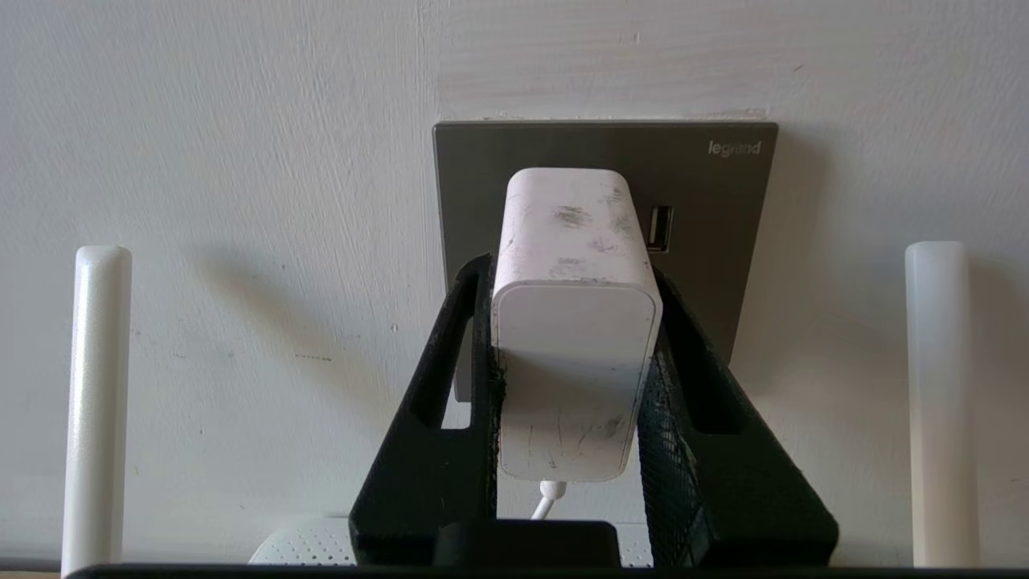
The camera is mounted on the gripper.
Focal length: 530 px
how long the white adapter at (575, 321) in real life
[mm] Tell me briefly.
My estimate is 70 mm.
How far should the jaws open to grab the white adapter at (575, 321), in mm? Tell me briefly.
I'd estimate 29 mm.
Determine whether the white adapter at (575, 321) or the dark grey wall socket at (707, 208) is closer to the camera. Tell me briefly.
The white adapter is closest.
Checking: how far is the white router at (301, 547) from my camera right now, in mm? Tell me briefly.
The white router at (301, 547) sits about 194 mm away.
